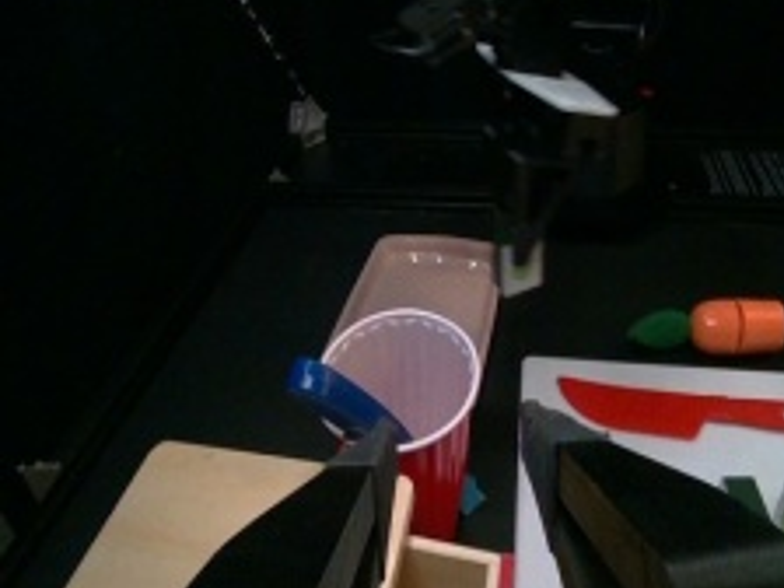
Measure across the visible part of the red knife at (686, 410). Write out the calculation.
Actual size ≈ 3.5 cm
Edge pixels: (684, 439), (688, 394)
Apparent size = sqrt((688 - 684)^2 + (439 - 394)^2) = 45 px
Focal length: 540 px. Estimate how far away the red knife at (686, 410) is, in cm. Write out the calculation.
Depth = focal length * actual size / apparent size = 540 * 3.5 / 45 = 42.0 cm
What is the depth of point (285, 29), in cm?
73.6
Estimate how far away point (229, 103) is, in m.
0.616
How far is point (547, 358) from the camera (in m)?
0.471
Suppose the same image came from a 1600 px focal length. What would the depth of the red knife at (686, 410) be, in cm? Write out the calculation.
Depth = focal length * actual size / apparent size = 1600 * 3.5 / 45 = 124.4 cm
